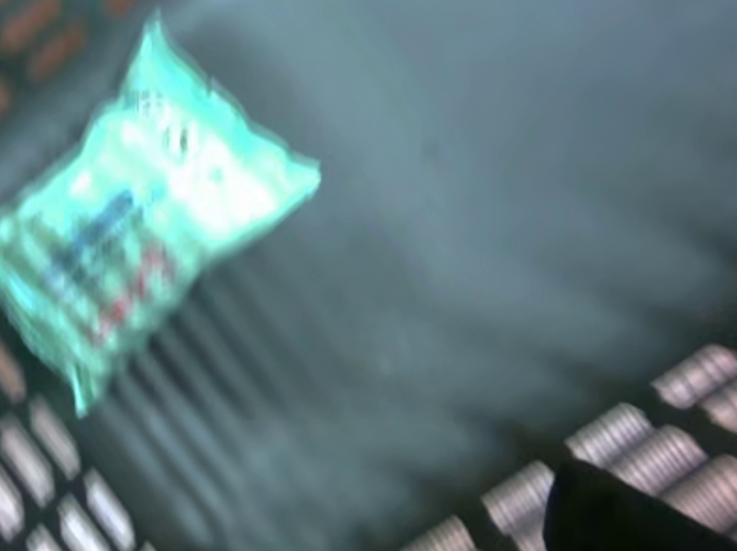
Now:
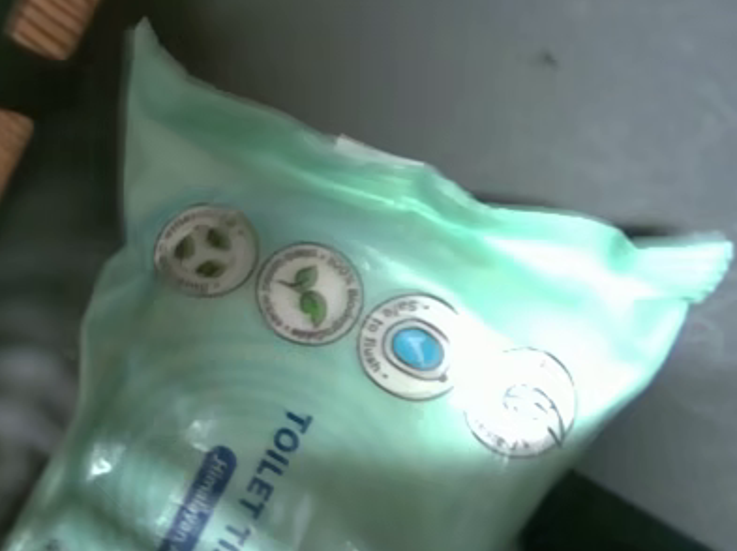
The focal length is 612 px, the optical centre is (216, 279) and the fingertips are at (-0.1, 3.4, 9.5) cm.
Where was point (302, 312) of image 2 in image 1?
[180, 148]
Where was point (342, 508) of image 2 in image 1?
[174, 224]
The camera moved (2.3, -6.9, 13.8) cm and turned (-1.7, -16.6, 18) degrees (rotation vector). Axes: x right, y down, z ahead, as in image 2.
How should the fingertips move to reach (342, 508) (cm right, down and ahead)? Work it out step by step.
Same point in image 1: (174, 224)
Lens distortion: small
Without the rotation = (174, 224) rotated by (1.7, 16.6, -18) degrees = (332, 192)
Parallax in y = 192 - 508 = -316 px
Pixels from centre = 192 - 279 = -87 px
Depth = (focal length * move down - pixels from centre * move ahead) / parallax = (612 * (-6.9) - (-87) * 13.8) / (-316) = (-4222.8 - (-1200.6)) / (-316) = -3022.2 / (-316) = 9.6 cm
Right of the camera = (x - centre x) * depth / focal length = (342 - 216) * 9.6 / 612 = 2.0 cm
Down from the camera = (y - centre y) * depth / focal length = (508 - 279) * 9.6 / 612 = 3.6 cm
From the fingertips = (right, down, depth) - fingertips = (2.0, 3.6, 9.6) - (-0.1, 3.4, 9.5) = (2.1, 0.2, 0.1) cm
Is that point where the fingertips would close? maybe
